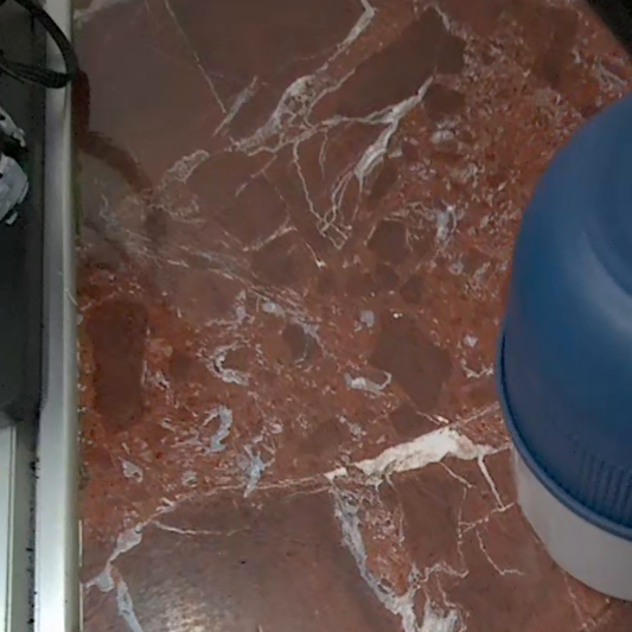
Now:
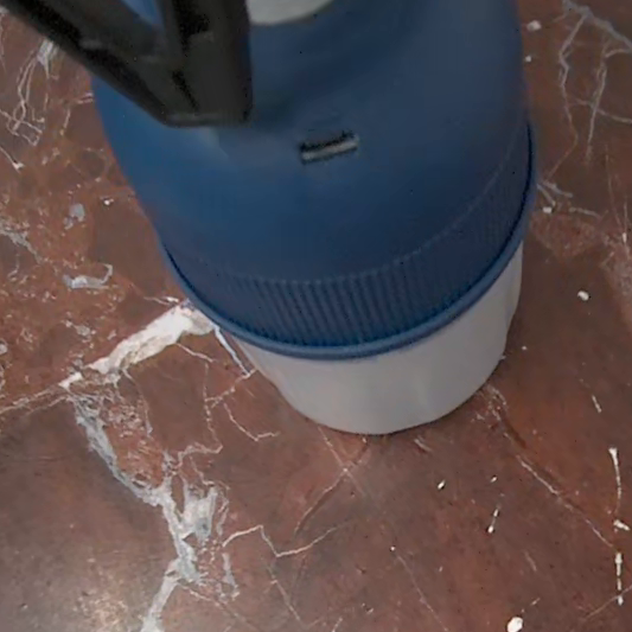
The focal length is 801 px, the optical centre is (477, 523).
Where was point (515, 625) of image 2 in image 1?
out of view
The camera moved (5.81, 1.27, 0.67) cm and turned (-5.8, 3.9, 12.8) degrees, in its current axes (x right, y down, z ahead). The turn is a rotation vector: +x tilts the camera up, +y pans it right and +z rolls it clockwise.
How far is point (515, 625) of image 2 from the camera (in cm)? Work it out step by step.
Match in image 1: out of view, so can't triangulate
Estimated depth ≈ 22.3 cm
